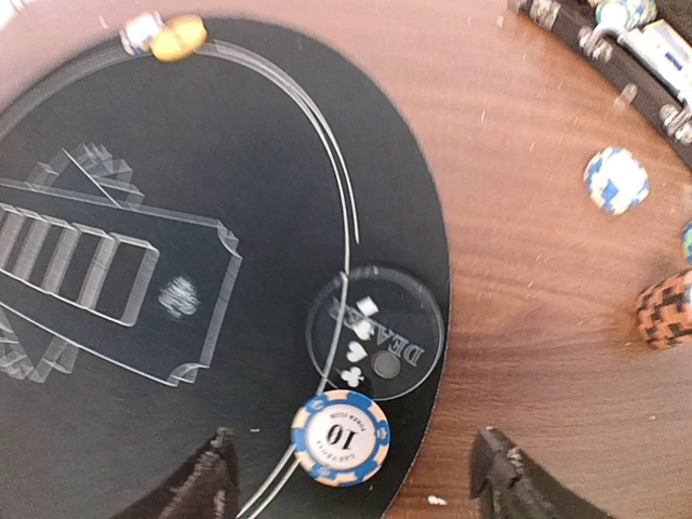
The surface at (666, 248) and the surface at (646, 429) are 4.7 in apart.
Checking the surface at (483, 488) against the surface at (646, 429), the one with less depth is the surface at (483, 488).
The scene depth at the surface at (647, 422) is 5.7 in.
